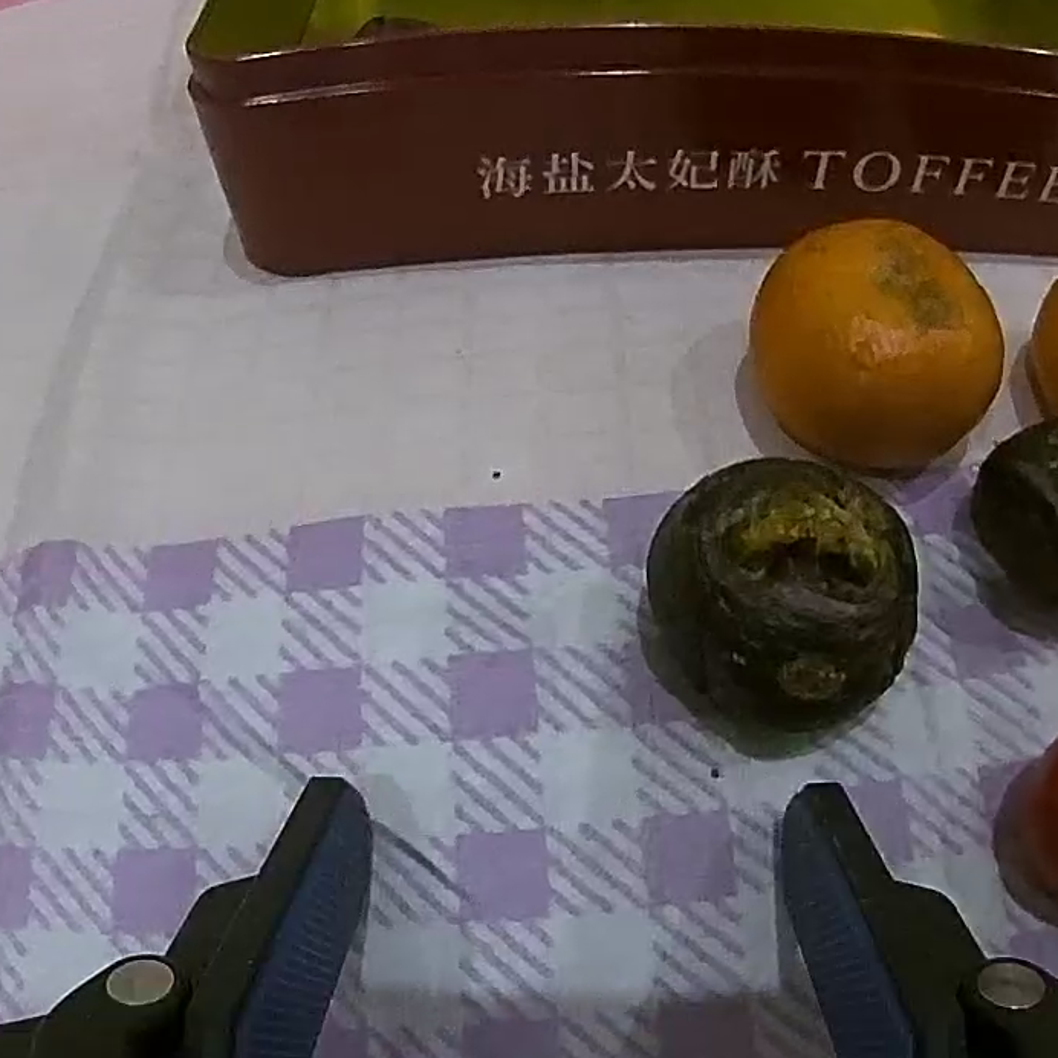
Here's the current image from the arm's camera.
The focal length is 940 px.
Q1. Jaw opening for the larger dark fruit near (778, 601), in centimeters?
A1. Around 3.8 cm across.

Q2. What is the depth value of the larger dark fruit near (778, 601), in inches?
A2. The larger dark fruit near (778, 601) sits about 4.7 in away.

